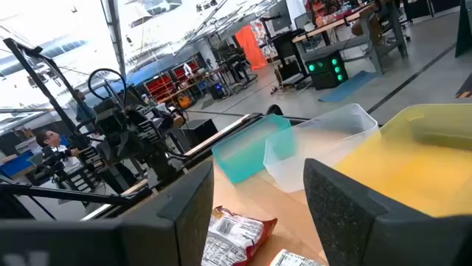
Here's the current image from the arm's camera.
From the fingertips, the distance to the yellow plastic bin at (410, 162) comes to 33.8 centimeters.
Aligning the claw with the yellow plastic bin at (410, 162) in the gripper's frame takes 24.1 centimeters to the right and 10.4 centimeters down.
